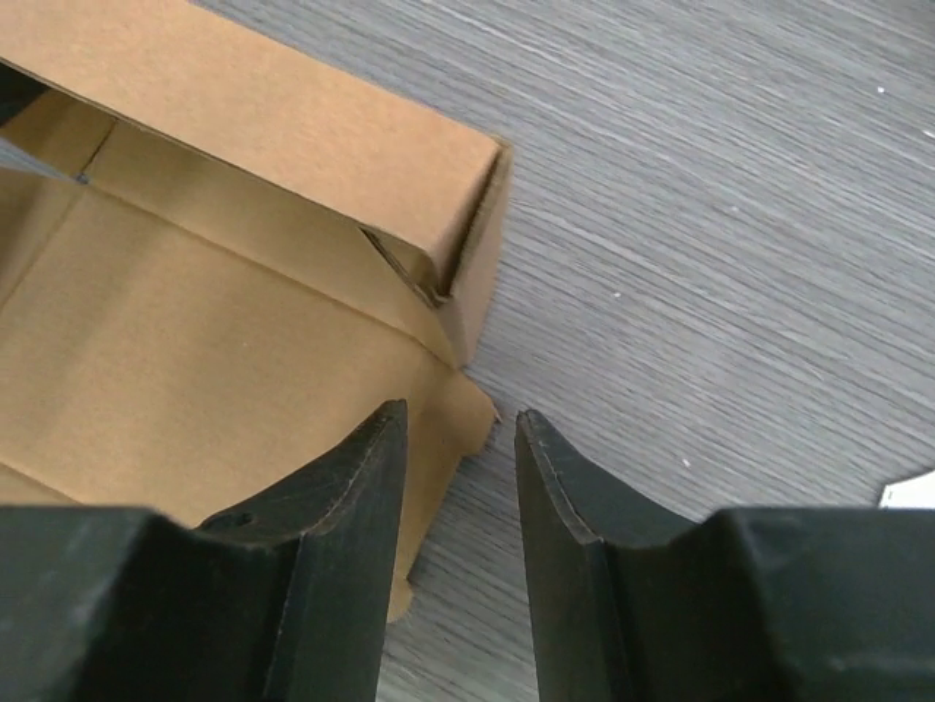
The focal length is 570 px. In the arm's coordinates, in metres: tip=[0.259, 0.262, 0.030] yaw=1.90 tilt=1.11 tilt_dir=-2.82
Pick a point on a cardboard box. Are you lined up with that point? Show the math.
Cardboard box: at (257, 262)
Where the gripper would land if lowered straight down: (459, 425)
Offset right in the image ≈ -0.060 m
Offset up in the image ≈ 0.046 m
Image right, in the arm's axes = (cos(yaw), sin(yaw)) = (cos(1.90), sin(1.90)) = (-0.323, 0.946)
Image up, in the arm's axes = (-sin(yaw), cos(yaw)) = (-0.946, -0.323)
Move = offset right × image right + offset up × image up = -0.060 × (-0.323, 0.946) + 0.046 × (-0.946, -0.323) = (-0.024, -0.072) m
Target = tip + move = (0.259, 0.262) + (-0.024, -0.072) = (0.235, 0.190) m
Distance to move = √((-0.024)² + (-0.072)²) = 0.076 m
Lined up (within 0.02 m)? 0.076 ≥ 0.02, so no
